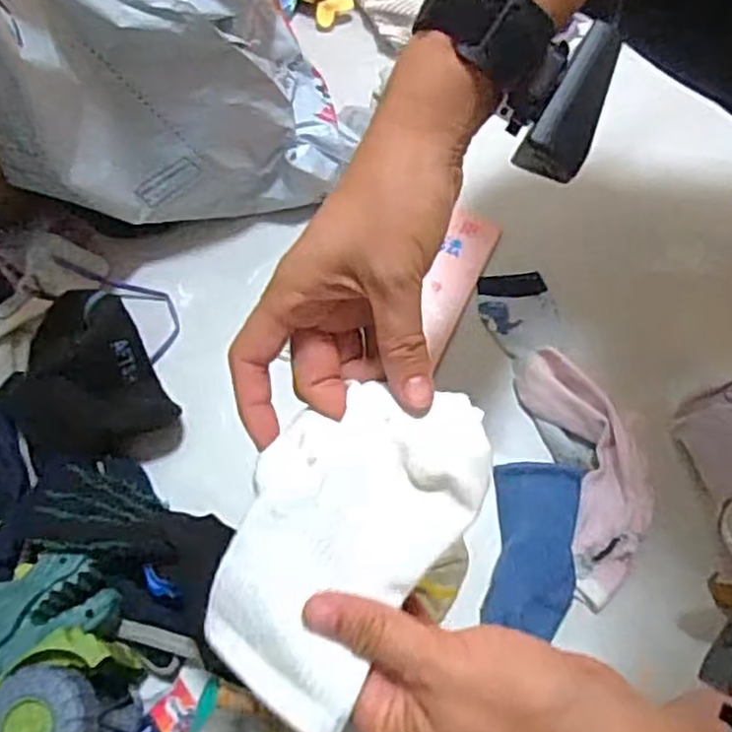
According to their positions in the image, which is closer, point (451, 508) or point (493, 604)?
point (451, 508)

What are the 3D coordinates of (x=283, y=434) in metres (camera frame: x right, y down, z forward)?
(-0.038, 0.030, 0.342)

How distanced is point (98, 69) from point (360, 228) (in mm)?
282

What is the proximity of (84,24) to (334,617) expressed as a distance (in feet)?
1.232

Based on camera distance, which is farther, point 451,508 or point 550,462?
point 550,462

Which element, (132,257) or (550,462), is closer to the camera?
(550,462)

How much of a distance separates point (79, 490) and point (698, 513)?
0.435 m

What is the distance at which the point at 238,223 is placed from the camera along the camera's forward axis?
25.08 inches

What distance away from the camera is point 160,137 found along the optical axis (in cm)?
52.5

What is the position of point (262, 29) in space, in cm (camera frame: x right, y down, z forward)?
(-8.4, -27.3, 58.0)

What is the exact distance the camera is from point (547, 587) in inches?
20.05

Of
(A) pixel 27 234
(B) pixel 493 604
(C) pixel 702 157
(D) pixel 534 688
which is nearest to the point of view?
(D) pixel 534 688

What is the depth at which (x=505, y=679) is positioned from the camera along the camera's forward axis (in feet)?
0.906

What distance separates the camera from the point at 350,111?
2.127ft

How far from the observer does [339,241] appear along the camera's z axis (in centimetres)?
30.6

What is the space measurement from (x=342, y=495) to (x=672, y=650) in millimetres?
313

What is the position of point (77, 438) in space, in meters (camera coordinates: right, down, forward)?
(-0.209, 0.050, 0.545)

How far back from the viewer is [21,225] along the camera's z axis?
1.980 feet

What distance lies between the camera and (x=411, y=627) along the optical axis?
0.969ft

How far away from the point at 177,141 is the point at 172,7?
0.103m

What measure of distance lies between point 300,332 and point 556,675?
0.173 meters

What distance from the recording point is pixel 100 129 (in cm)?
50.5

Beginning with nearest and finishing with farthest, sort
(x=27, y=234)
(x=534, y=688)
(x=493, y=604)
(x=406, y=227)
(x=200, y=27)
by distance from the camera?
(x=534, y=688) → (x=406, y=227) → (x=200, y=27) → (x=493, y=604) → (x=27, y=234)
